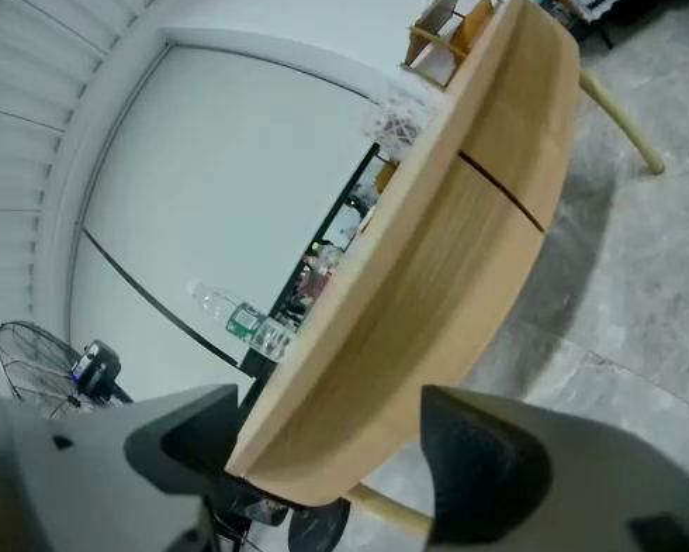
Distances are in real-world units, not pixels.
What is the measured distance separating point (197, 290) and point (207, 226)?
38.61 inches

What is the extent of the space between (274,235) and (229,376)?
951 mm

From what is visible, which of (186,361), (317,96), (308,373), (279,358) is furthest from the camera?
(186,361)

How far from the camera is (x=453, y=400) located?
0.250 feet

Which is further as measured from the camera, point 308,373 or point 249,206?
point 249,206

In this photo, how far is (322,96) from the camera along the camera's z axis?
1047 mm

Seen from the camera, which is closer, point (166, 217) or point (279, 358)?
point (279, 358)

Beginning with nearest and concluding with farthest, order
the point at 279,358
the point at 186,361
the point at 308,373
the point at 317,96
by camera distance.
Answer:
the point at 308,373 < the point at 279,358 < the point at 317,96 < the point at 186,361

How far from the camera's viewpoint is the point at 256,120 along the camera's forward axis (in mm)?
1048

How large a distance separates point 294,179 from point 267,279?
1.886ft

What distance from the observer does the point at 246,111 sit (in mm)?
1039

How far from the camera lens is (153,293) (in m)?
1.123

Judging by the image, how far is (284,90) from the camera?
1035 millimetres

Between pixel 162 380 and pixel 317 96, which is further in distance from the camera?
pixel 162 380

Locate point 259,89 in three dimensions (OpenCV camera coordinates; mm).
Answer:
(-498, -1177, 1026)

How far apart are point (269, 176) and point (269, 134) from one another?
26.7 cm

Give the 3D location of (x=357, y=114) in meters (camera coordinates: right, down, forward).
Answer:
(0.094, -0.920, 1.066)

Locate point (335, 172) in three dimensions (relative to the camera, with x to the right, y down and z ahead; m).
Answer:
(-0.042, -0.561, 1.095)

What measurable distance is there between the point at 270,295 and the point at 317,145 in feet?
2.883

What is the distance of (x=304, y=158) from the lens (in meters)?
1.082

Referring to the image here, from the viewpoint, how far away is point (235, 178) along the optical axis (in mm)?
1079

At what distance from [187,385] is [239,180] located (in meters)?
1.449

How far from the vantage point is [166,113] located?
1.006 metres
